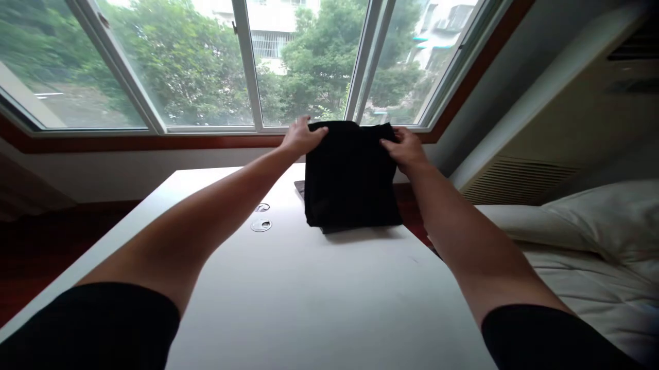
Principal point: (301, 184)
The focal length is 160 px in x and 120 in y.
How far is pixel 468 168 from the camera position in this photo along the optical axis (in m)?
1.46

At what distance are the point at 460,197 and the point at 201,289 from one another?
1.966ft

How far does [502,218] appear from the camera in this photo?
105.9 centimetres

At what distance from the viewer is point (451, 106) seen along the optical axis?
52.61 inches

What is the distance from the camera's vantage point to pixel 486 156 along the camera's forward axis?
1.30m

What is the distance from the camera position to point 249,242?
18.07 inches

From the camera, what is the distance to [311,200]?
33.0 centimetres

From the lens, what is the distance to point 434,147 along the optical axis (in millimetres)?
1557

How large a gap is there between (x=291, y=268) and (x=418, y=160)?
16.66 inches

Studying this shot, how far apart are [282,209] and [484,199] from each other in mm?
1942

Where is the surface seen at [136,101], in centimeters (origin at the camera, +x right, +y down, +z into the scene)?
(-102.2, -68.6, 99.6)

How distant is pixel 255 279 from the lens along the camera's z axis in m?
0.38

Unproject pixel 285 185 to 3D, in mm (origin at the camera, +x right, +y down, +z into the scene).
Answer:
(-70, 10, 745)

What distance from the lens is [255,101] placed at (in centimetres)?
107.7

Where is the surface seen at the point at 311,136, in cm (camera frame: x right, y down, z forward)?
(2.0, -11.9, 30.1)
